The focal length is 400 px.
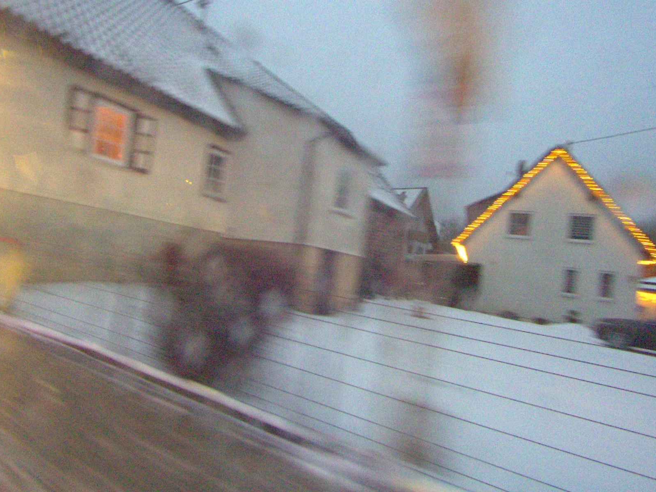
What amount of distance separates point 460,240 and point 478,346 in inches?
595

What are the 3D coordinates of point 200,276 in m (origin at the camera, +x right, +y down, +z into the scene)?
(-1.27, 0.30, 3.96)

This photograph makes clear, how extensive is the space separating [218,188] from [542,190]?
17.5 m

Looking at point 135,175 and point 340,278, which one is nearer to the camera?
point 135,175

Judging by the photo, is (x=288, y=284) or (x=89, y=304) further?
(x=89, y=304)

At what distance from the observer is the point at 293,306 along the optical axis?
3630 mm

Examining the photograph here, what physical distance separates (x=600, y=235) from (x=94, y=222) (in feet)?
72.2

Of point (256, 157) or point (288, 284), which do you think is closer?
point (288, 284)

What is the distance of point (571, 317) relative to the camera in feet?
61.3

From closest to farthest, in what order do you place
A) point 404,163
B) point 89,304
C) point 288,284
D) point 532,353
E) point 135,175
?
point 404,163
point 288,284
point 89,304
point 532,353
point 135,175

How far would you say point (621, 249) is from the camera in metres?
20.3

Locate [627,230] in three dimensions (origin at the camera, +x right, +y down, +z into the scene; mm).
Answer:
(14373, -709, 20256)

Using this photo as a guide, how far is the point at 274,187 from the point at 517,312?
1621cm

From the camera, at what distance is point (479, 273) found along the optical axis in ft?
66.0

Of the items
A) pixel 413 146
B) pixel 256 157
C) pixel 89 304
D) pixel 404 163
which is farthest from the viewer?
pixel 256 157

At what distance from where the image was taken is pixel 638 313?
19.8m

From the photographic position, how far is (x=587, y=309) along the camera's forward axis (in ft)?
67.2

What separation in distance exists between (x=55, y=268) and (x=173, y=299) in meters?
5.55

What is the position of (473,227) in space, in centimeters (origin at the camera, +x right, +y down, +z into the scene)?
(779, -92, 2227)

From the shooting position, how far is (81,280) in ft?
27.4

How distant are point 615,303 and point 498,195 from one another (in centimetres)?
800

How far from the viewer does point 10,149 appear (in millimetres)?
7153

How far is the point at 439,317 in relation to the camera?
8.79ft
